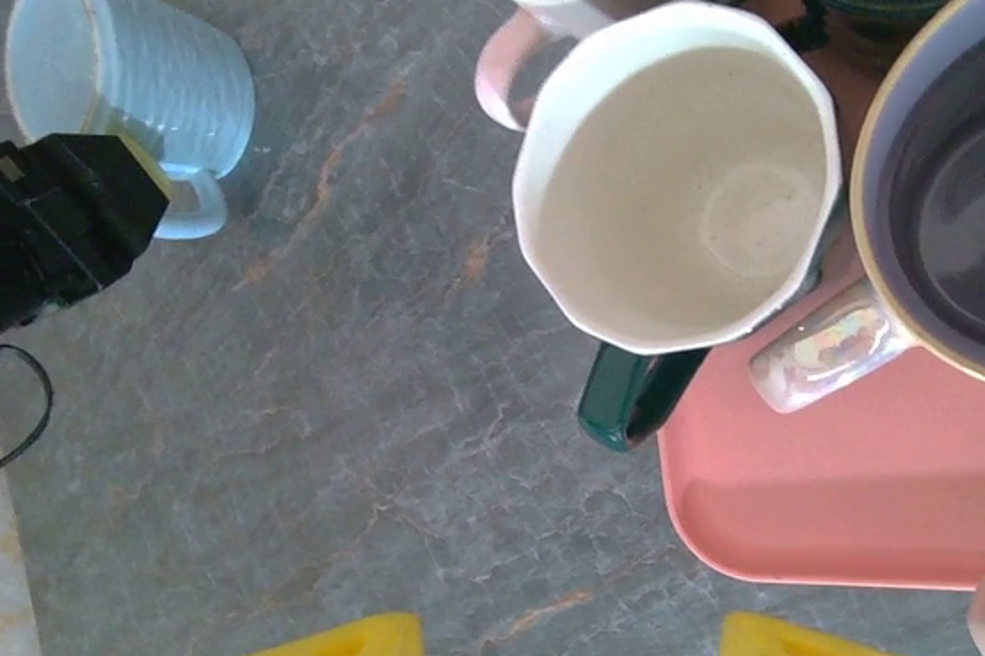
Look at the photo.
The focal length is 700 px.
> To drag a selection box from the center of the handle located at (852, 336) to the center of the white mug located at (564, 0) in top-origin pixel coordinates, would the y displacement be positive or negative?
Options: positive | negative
negative
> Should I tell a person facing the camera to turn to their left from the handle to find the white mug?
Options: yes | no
no
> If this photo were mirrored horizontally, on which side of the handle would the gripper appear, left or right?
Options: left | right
right
